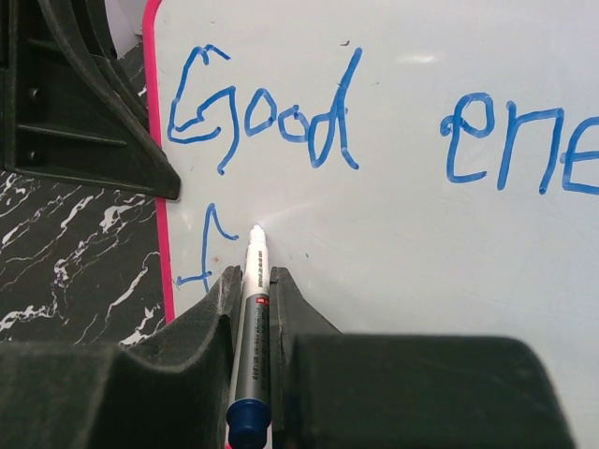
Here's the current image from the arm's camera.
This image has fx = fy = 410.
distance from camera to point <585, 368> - 0.188m
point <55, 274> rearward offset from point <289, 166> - 0.219m
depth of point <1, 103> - 0.177m
